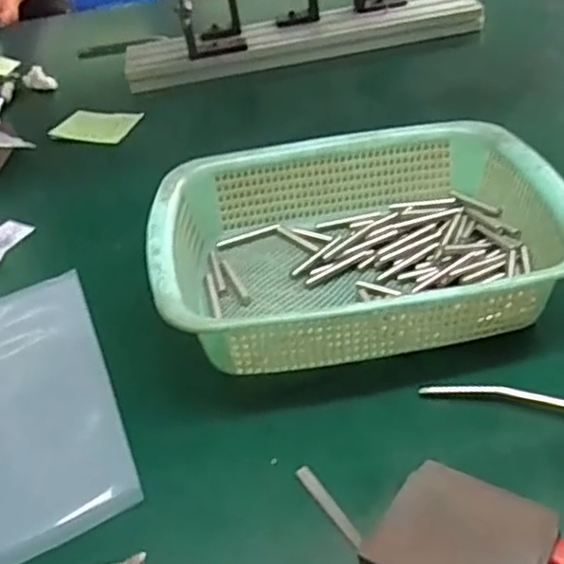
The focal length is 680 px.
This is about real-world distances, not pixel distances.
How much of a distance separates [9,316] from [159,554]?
0.296m

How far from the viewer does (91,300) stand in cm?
60.1

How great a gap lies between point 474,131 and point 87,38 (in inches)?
30.07

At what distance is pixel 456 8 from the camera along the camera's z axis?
943 mm

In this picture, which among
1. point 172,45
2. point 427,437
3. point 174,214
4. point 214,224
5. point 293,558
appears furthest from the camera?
point 172,45

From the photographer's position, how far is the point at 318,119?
99.2 centimetres

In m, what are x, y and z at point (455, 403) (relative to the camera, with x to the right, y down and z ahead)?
(0.115, 0.080, 0.444)

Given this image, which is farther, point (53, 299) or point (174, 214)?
point (53, 299)

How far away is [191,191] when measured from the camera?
22.36 inches

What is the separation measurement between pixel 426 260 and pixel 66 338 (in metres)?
0.307

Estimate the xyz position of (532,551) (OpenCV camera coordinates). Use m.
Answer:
(0.120, 0.129, 0.322)

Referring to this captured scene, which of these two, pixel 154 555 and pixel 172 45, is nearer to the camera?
pixel 154 555

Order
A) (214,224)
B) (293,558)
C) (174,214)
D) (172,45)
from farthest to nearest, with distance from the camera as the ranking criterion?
1. (172,45)
2. (214,224)
3. (174,214)
4. (293,558)

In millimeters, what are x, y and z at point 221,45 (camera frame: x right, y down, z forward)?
(-83, -322, 926)

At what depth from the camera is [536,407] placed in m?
0.430

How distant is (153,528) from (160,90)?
662 millimetres

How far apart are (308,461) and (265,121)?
0.655m

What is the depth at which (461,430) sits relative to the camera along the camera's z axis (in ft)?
1.398

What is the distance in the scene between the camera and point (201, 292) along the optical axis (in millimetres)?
540

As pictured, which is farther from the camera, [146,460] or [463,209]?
[463,209]

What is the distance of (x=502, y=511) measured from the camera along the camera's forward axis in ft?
1.108

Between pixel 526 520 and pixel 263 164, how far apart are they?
367mm

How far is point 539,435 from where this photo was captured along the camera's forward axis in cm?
41.6
